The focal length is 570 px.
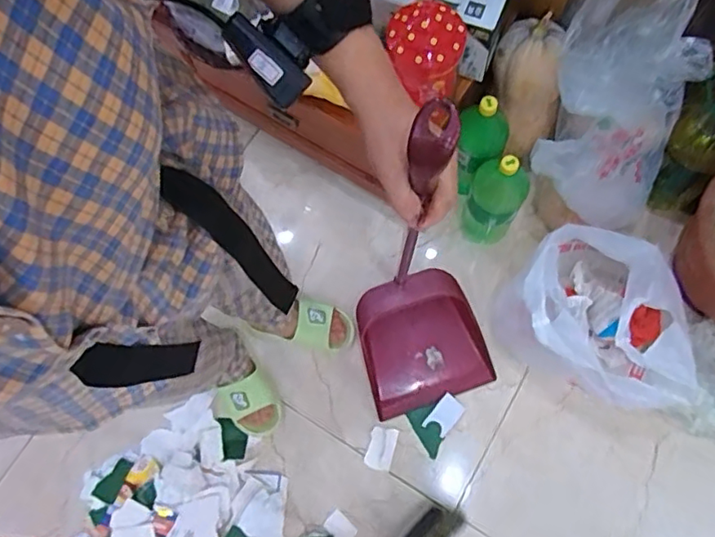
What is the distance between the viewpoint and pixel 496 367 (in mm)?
1163

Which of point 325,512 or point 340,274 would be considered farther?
point 340,274

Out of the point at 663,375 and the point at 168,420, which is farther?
the point at 168,420

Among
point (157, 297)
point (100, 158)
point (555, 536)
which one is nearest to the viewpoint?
point (100, 158)

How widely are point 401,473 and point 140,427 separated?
53.1cm

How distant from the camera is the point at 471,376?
1146 millimetres

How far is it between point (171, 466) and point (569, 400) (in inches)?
31.27

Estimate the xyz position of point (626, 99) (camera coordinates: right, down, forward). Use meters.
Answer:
(0.465, -0.292, 0.956)

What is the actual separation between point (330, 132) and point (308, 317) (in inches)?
14.61

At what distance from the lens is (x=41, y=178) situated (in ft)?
0.751

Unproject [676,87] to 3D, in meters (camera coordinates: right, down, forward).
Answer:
(0.569, -0.322, 0.983)

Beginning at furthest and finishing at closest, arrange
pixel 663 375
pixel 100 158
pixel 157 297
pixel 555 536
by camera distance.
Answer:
pixel 555 536 → pixel 663 375 → pixel 157 297 → pixel 100 158

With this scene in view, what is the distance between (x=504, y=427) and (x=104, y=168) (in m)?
1.032

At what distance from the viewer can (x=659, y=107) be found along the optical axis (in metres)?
0.991

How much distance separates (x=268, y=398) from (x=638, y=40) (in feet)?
3.054

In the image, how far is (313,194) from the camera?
51.48 inches

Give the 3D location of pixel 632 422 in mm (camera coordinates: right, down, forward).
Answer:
(553, 306, 1143)

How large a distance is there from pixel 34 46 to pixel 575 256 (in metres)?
1.092

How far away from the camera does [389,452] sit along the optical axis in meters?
1.158

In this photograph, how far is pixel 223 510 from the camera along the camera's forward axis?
3.706 feet

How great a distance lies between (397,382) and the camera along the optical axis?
117.6 cm

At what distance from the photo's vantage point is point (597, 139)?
96.3 centimetres

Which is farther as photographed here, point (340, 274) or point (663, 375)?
point (340, 274)
